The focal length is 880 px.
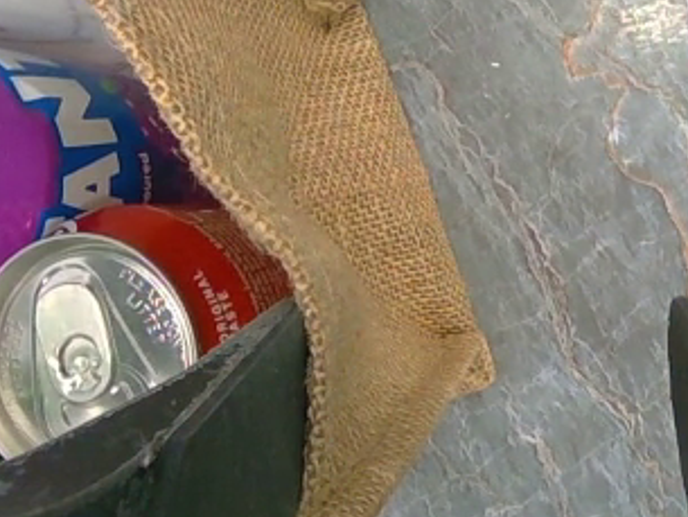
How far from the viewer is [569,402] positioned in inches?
10.68

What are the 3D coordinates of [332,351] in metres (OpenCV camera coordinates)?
(-0.001, 0.016, 0.159)

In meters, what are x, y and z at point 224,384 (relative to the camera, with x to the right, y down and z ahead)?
(-0.014, 0.015, 0.109)

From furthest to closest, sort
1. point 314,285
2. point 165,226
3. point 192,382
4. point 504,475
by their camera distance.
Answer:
point 504,475
point 165,226
point 314,285
point 192,382

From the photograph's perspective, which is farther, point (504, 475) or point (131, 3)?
point (504, 475)

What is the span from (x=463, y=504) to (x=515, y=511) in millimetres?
17

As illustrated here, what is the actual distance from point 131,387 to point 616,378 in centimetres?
14.7

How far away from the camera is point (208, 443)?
97 millimetres

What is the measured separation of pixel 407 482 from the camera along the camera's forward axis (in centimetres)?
29.3

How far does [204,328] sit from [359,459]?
0.04m

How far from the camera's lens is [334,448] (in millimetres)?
158

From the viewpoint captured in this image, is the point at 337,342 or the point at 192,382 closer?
the point at 192,382

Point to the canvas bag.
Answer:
(267, 114)

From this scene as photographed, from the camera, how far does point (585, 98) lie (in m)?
0.26

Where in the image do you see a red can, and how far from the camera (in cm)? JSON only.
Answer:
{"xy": [98, 328], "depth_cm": 19.1}

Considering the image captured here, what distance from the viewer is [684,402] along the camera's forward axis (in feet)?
0.42

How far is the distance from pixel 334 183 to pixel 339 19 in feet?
0.19

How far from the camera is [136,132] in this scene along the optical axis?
245mm

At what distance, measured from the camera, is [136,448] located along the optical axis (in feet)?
0.30
